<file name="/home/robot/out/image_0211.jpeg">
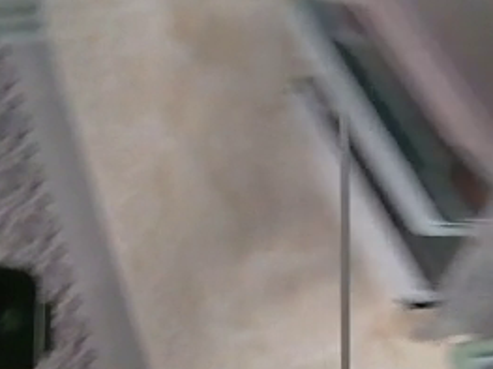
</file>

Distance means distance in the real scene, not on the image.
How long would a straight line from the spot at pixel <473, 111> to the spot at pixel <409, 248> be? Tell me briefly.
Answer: approx 7.1 centimetres
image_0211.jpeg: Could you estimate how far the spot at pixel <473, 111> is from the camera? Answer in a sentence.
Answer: It's about 15.5 centimetres away.
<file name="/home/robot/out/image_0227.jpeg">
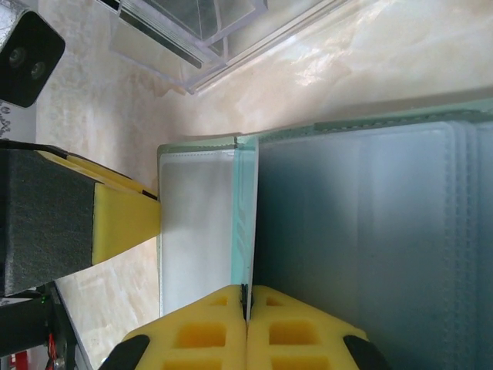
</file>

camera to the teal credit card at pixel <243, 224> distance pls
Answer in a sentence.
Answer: That's 11.2 centimetres.
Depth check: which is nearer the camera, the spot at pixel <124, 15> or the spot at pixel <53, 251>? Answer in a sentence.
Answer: That's the spot at pixel <124, 15>.
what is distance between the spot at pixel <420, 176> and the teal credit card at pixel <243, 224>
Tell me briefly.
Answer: Close to 6.2 centimetres.
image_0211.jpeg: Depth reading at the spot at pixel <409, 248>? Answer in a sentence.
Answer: I'd estimate 21.7 centimetres.
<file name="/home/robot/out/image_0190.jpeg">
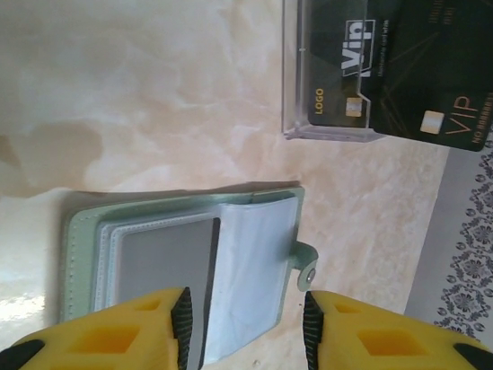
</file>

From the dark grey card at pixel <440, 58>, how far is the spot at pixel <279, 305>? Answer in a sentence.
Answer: It comes to 18.1 centimetres.
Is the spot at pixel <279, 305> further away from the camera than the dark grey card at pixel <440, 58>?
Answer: yes
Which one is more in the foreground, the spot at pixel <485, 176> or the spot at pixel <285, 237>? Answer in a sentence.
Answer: The spot at pixel <285, 237> is in front.
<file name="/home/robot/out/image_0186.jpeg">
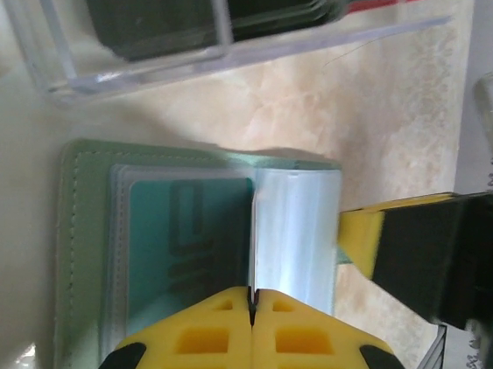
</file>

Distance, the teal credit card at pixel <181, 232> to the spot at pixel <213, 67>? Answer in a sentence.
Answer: I'd say 5.9 centimetres.
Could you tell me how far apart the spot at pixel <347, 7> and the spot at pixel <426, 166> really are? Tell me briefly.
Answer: ~34.3 centimetres
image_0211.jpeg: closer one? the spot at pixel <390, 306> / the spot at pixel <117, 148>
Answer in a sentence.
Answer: The spot at pixel <390, 306> is closest.
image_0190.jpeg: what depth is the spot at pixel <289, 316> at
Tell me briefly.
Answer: Depth: 28.1 centimetres.
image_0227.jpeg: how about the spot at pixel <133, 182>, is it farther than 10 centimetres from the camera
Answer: yes
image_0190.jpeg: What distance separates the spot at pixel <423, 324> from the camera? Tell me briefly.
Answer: 7.1 centimetres or so.
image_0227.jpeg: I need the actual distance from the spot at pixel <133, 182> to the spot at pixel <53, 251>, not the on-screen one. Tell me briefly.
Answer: Somewhere around 6.4 centimetres.
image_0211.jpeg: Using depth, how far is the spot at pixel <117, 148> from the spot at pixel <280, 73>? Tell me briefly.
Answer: About 33.3 centimetres apart.
